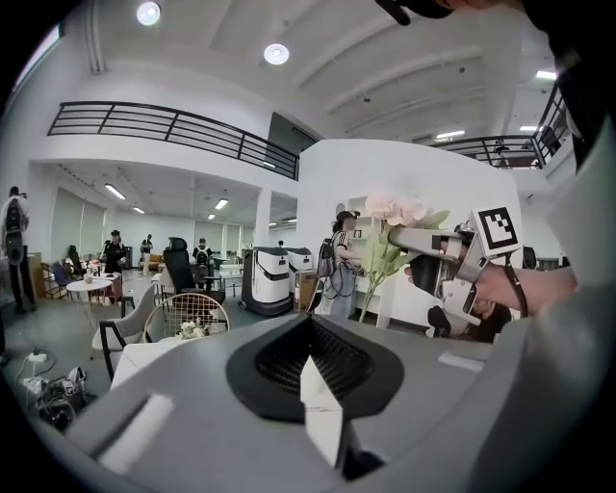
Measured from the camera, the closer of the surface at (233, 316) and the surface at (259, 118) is the surface at (233, 316).
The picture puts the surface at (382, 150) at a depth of 2.08 m.
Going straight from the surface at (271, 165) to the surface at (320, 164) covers 1.29 m.
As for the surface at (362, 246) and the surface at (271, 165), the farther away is the surface at (271, 165).
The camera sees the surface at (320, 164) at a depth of 3.09 m.
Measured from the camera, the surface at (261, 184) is 2.97 m away.
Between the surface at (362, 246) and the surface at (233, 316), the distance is 2.29 m.
